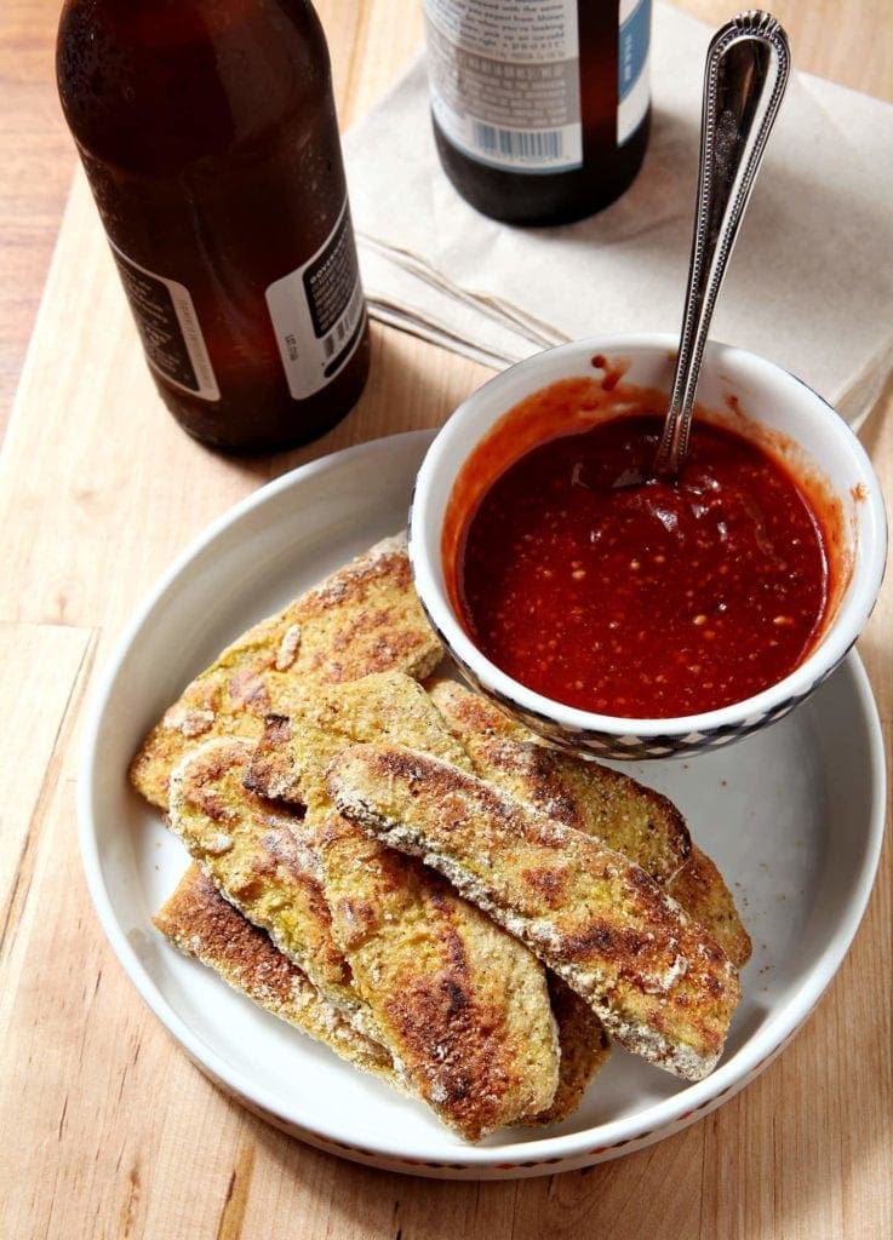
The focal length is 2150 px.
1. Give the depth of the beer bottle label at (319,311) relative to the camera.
55.9 centimeters.
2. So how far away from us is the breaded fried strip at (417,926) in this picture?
49.6 centimeters.
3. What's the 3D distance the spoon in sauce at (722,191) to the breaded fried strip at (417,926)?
18.4 centimeters.
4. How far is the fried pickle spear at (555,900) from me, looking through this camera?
49.1 centimeters.
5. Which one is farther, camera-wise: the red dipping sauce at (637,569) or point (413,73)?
Point (413,73).
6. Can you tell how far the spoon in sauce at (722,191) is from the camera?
49.9 centimeters.
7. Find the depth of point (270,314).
55.1 centimeters.
